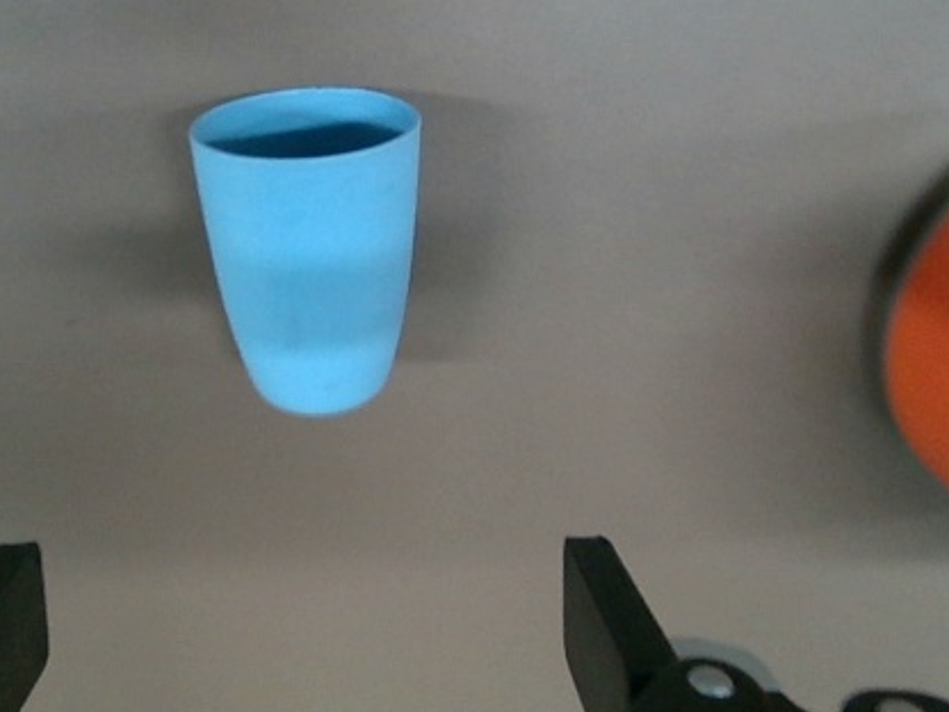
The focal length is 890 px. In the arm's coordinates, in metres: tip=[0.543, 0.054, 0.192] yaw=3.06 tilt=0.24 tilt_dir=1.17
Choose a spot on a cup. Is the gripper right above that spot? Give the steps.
Cup: pixel (306, 247)
Where the gripper would land: (356, 283)
Gap right in the image ~ -0.014 m
Gap up in the image ~ 0.015 m
Image right, in the arm's axes = (cos(yaw), sin(yaw)) = (cos(3.06), sin(3.06)) = (-0.997, 0.082)
Image up, in the arm's axes = (-sin(yaw), cos(yaw)) = (-0.082, -0.997)
Move = gap right * image right + gap up * image up = -0.014 * (-0.997, 0.082) + 0.015 * (-0.082, -0.997) = (0.013, -0.016) m
Target = tip + move = (0.543, 0.054) + (0.013, -0.016) = (0.556, 0.038) m
Distance to move = sqrt(0.013**2 + (-0.016)**2) = 0.021 m
Lined up (within 0.02 m)? 0.021 >= 0.02, so no
